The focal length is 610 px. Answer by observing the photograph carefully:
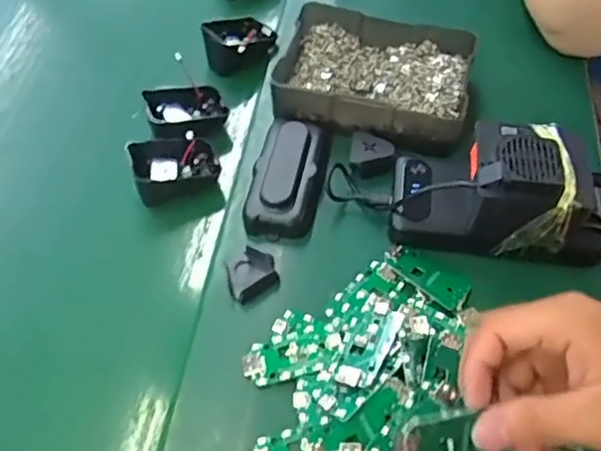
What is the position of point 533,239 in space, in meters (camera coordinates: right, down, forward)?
(0.161, 0.010, 0.415)

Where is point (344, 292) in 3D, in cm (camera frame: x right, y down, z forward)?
(3.1, 4.7, 43.0)

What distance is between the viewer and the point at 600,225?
17.16 inches

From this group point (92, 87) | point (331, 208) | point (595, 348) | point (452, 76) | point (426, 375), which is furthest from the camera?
point (92, 87)

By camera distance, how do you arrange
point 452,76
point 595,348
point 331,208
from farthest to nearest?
point 452,76 → point 331,208 → point 595,348

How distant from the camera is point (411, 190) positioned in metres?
0.46

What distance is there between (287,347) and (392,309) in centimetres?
7.5

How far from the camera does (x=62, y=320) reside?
0.69 meters

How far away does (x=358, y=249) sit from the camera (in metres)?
0.46

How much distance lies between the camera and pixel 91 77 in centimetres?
83.2

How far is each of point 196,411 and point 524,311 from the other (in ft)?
0.69

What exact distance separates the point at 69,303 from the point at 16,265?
6.8 centimetres

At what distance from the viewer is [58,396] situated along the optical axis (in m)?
0.67

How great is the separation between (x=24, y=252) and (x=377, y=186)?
40.5 cm

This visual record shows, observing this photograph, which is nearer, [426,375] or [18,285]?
[426,375]

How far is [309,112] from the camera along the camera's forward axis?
1.661 ft

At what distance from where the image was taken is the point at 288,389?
0.39 meters

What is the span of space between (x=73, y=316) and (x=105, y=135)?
268mm

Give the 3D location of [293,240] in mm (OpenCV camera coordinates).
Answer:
(-5, 12, 457)

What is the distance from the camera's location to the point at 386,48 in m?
0.56

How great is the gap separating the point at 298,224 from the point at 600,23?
0.34m

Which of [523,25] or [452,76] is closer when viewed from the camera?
[452,76]

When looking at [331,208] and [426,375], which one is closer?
[426,375]
